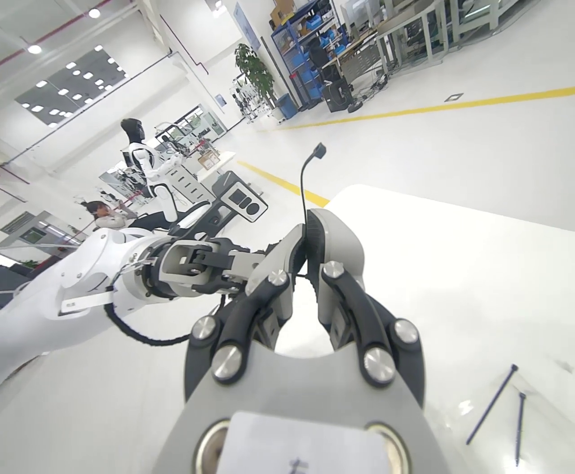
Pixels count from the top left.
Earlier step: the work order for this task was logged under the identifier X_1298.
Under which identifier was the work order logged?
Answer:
Identifier X_1298.
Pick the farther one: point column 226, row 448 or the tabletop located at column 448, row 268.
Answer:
tabletop located at column 448, row 268
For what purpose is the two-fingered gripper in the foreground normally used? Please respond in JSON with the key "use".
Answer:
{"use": "grasping and holding objects"}
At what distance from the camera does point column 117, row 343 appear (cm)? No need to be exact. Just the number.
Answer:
222
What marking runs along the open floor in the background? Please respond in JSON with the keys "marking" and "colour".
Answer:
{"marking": "line", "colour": "yellow"}
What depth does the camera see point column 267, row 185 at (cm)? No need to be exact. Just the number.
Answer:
305
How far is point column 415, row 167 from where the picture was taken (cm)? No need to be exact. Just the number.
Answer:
160
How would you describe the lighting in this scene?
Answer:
The scene is brightly lit.
